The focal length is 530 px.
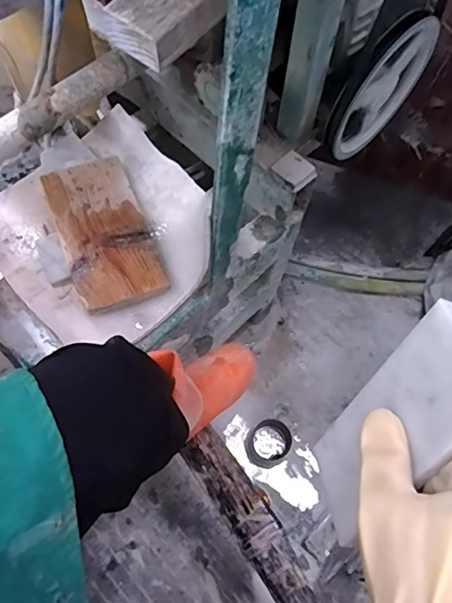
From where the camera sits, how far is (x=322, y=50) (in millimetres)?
616

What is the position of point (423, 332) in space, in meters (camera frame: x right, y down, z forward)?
(0.116, 0.018, 0.309)

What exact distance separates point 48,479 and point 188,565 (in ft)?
2.422

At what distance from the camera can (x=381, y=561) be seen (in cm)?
24.7

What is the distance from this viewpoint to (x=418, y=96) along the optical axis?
106.2 cm

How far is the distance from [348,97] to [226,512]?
56.2 cm

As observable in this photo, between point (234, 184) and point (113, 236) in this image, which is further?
point (113, 236)

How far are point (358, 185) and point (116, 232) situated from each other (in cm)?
77.5

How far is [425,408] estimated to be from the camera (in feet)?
0.962

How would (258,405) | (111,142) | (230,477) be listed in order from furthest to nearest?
(258,405)
(111,142)
(230,477)

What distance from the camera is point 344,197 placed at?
1.306 m

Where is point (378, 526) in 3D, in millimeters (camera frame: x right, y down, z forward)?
(75, 110, 257)

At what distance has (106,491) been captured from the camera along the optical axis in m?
0.392

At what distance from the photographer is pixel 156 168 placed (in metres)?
0.823

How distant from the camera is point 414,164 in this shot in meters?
1.256

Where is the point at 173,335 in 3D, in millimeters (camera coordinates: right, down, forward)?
(-77, 50, 764)

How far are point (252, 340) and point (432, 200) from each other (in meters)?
0.575

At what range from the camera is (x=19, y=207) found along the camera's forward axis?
77.8cm

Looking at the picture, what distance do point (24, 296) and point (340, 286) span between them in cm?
71.3

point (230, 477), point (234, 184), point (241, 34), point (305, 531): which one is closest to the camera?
point (241, 34)

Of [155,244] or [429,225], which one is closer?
[155,244]

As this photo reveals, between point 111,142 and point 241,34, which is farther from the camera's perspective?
point 111,142

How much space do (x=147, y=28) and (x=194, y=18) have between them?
0.048 meters
